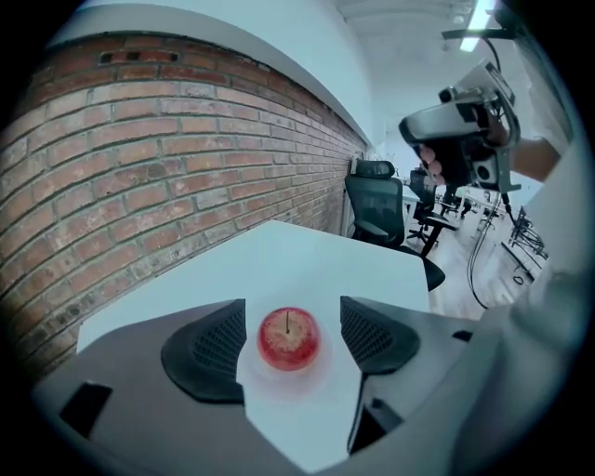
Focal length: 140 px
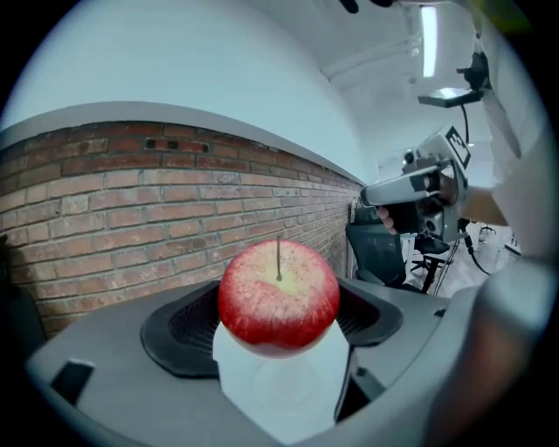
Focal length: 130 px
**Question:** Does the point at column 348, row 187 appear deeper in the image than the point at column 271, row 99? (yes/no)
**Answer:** yes

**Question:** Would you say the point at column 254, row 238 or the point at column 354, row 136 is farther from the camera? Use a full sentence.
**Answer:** Looking at the point at column 254, row 238 and the point at column 354, row 136, the one further back is the point at column 354, row 136.

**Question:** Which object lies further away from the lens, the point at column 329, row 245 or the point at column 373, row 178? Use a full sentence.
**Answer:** Between the point at column 329, row 245 and the point at column 373, row 178, the object deeper in the scene is the point at column 373, row 178.

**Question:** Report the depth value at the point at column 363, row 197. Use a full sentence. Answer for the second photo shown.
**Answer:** From the lens, the point at column 363, row 197 is about 0.143m away.

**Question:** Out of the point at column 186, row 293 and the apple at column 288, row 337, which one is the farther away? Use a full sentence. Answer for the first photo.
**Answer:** Of the point at column 186, row 293 and the apple at column 288, row 337, the one sitting further away is the point at column 186, row 293.

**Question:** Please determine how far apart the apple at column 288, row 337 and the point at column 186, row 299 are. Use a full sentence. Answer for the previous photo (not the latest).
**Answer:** Going straight from the apple at column 288, row 337 to the point at column 186, row 299 covers 0.265m.

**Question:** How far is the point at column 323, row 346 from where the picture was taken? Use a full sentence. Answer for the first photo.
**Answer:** The picture puts the point at column 323, row 346 at a depth of 0.173m.

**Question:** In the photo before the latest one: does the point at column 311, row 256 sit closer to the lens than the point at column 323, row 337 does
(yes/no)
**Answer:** no

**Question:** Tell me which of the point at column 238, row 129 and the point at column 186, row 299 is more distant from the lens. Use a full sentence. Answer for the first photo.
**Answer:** As for the point at column 238, row 129 and the point at column 186, row 299, the farther away is the point at column 238, row 129.

